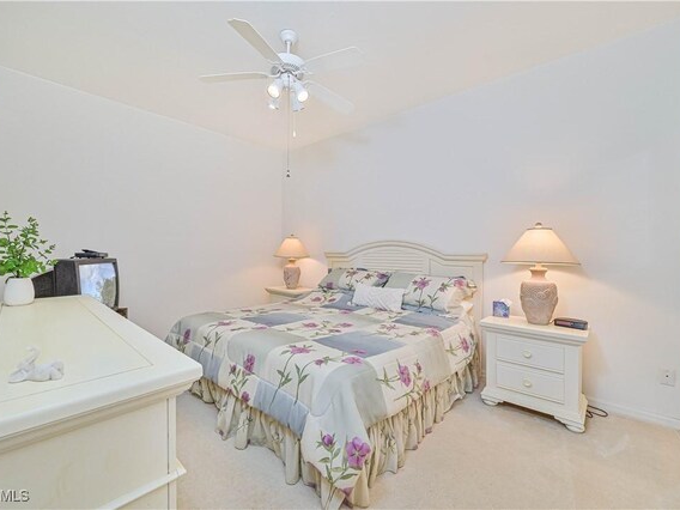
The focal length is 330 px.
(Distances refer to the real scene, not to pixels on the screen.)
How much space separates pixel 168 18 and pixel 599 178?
3.12 meters

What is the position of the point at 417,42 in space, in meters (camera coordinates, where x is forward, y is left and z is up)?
(2.34, -0.53, 1.48)

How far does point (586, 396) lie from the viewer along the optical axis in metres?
2.48

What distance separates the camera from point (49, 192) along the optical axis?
110 inches

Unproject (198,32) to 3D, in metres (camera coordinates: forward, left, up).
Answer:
(2.22, 0.96, 1.50)

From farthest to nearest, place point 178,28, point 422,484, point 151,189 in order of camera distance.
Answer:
point 151,189 → point 178,28 → point 422,484

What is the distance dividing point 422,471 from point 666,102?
274 centimetres

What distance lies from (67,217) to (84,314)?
7.54 ft

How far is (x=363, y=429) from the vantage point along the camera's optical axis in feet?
4.81

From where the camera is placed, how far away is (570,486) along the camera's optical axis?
163 cm

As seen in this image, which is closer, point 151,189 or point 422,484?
point 422,484

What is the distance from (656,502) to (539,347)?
880 millimetres

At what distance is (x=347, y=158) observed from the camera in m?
4.00

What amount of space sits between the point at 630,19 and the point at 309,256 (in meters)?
3.50

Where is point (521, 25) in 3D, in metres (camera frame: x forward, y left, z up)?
(2.22, -1.18, 1.50)

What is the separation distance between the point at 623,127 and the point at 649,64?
412mm

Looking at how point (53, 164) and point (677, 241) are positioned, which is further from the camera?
point (53, 164)

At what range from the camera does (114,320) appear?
1095mm

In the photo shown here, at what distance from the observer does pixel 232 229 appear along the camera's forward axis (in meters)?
4.18

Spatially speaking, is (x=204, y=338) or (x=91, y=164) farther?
(x=91, y=164)

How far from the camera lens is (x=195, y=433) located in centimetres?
204

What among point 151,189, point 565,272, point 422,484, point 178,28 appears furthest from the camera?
point 151,189

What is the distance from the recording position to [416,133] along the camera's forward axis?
3.40 metres
